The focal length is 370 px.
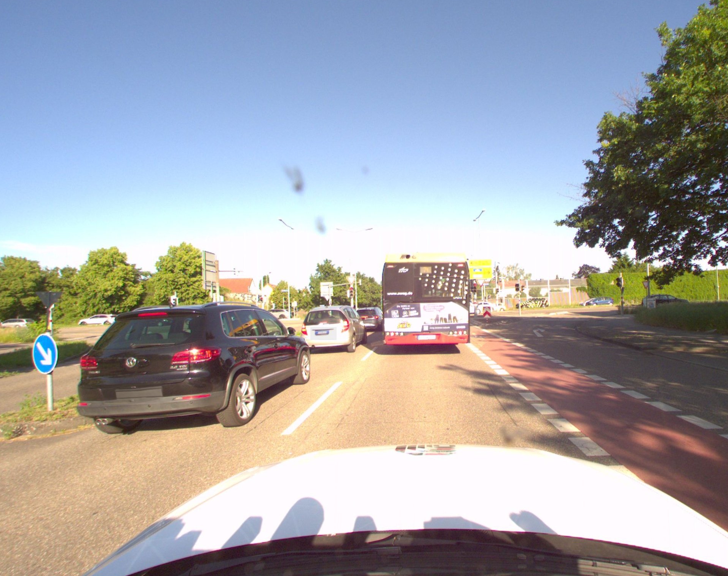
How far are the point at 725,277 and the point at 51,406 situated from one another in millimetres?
88666

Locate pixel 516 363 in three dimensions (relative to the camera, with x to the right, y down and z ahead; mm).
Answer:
(3859, 1872, 8725)

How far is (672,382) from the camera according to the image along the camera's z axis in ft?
19.8

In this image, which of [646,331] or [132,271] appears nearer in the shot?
[646,331]

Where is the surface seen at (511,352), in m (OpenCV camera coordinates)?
(4.51, 1.94, 10.54)

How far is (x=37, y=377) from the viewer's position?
12137 millimetres

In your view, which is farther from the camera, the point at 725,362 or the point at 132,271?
the point at 132,271

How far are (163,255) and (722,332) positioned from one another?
222ft

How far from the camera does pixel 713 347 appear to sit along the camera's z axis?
889 centimetres

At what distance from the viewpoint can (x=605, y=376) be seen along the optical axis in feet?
22.3

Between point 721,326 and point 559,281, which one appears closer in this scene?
point 721,326

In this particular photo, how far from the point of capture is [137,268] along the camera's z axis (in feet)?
251

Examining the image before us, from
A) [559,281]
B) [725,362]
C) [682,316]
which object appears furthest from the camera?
[559,281]

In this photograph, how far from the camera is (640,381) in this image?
20.3 feet

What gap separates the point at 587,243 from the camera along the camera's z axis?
1500cm

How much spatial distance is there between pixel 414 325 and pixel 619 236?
10806mm

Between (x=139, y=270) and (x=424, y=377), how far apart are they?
8162 centimetres

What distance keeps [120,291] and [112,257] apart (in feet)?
18.5

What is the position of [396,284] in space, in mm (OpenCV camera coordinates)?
(1009, -102, 10668)

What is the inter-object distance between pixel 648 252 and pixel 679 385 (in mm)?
13389

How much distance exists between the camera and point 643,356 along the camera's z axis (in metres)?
9.03

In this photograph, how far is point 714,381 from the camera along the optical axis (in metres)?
6.01

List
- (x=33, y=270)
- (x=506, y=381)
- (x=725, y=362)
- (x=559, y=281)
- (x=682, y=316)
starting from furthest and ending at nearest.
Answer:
(x=33, y=270)
(x=559, y=281)
(x=682, y=316)
(x=725, y=362)
(x=506, y=381)
